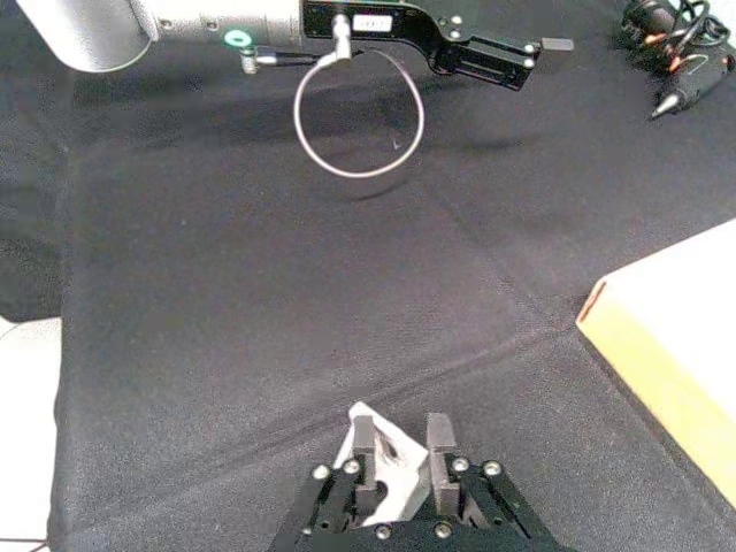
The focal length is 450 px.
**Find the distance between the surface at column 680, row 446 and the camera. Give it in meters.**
approximately 0.205 m

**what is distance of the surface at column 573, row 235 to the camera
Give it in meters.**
approximately 0.288 m

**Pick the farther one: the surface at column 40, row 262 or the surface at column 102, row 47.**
the surface at column 40, row 262

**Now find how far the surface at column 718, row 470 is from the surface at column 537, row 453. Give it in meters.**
approximately 0.073 m

